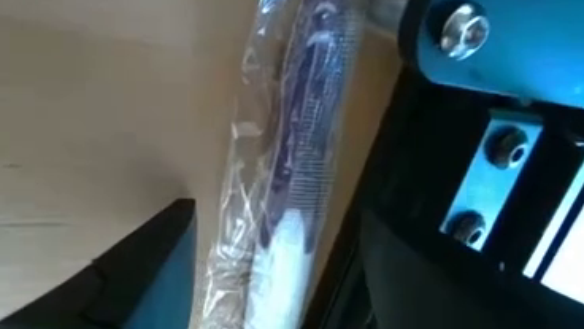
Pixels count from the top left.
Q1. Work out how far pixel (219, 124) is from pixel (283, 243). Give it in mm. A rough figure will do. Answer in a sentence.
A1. The distance of pixel (219, 124) from pixel (283, 243) is about 33 mm.

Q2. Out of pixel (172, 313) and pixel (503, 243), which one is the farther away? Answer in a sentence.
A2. Seen from the camera, of pixel (172, 313) and pixel (503, 243) the further one is pixel (503, 243).

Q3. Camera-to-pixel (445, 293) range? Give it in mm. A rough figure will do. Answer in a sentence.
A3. As far as I can tell, pixel (445, 293) is 77 mm from the camera.

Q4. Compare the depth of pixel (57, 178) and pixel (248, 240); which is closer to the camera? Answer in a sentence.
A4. Of pixel (57, 178) and pixel (248, 240), the one in front from the camera's view is pixel (57, 178).

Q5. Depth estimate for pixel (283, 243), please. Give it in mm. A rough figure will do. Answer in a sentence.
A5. As far as I can tell, pixel (283, 243) is 119 mm from the camera.

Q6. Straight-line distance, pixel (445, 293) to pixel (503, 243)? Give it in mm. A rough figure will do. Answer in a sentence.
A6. The straight-line distance between pixel (445, 293) and pixel (503, 243) is 69 mm.

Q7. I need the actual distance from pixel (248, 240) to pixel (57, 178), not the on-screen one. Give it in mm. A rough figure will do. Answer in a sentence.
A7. The segment joining pixel (248, 240) and pixel (57, 178) has a length of 44 mm.

